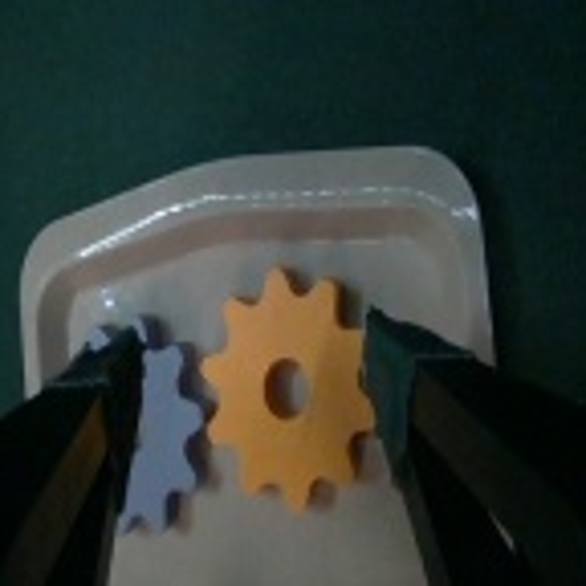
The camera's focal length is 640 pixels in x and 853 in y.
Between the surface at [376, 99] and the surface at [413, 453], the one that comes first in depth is the surface at [413, 453].
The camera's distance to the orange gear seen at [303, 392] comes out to 197mm.
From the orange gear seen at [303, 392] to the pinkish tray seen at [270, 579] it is 46mm.
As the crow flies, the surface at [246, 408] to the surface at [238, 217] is 44mm.
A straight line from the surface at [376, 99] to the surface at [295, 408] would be 73mm long.
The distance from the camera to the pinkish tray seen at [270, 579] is 201mm.
